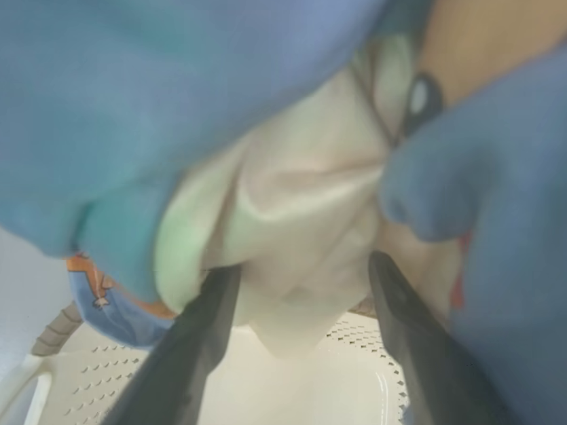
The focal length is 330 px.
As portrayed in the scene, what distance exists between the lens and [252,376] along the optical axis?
308mm

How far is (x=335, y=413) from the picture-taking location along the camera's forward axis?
30.7cm

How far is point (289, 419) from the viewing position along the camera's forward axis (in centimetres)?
30.0

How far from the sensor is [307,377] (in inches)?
12.42

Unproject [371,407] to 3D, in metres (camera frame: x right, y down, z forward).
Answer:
(0.087, 0.195, 0.310)

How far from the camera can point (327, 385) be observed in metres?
0.316

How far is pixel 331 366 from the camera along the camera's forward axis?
12.63 inches

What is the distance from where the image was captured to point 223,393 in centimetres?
30.0

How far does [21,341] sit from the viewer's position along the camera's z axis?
0.284m

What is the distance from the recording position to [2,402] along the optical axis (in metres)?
0.161
